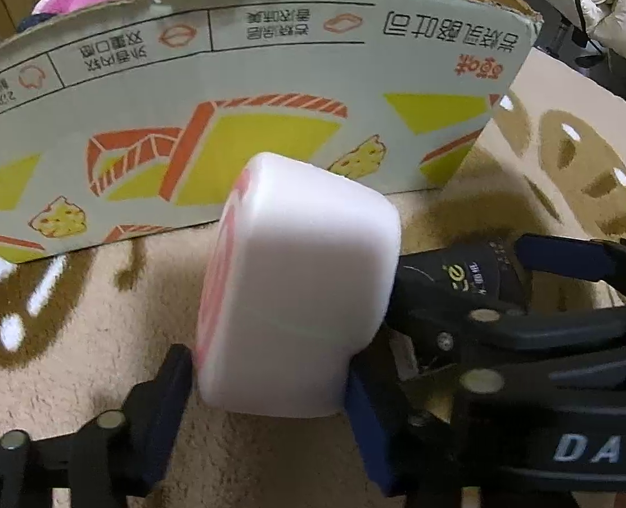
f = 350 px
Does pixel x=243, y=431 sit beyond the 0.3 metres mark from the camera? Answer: No
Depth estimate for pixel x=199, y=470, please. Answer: 0.105 metres
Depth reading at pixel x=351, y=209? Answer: 0.089 metres
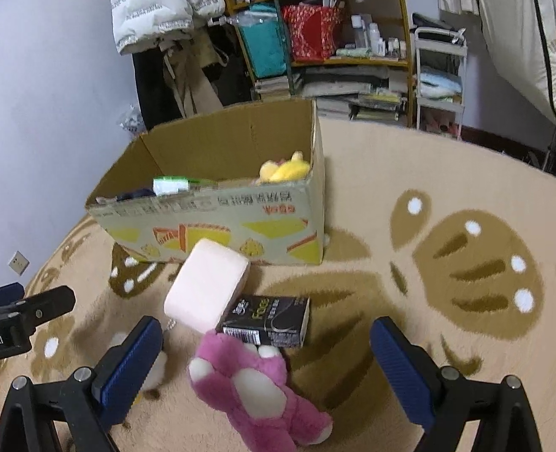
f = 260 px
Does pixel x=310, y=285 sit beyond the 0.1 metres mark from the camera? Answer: Yes
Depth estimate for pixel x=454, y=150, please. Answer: 0.341 metres
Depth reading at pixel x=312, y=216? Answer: 0.200 metres
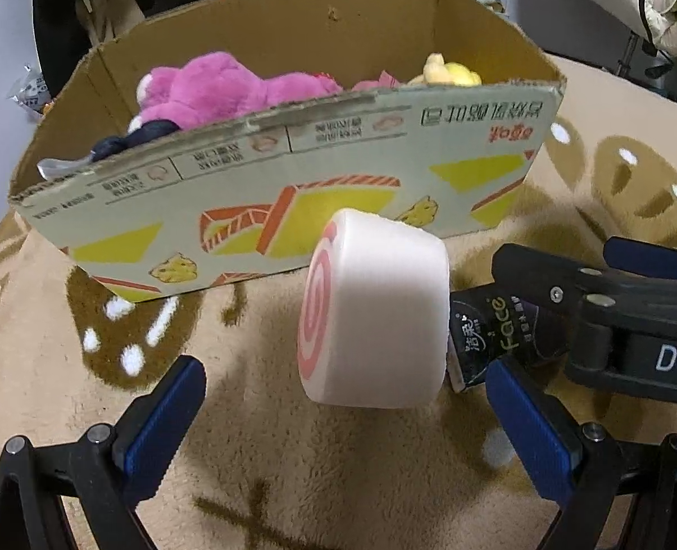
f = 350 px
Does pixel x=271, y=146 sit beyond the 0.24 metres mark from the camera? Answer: No
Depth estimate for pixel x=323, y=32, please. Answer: 0.193 metres
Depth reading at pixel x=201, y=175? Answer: 0.112 metres
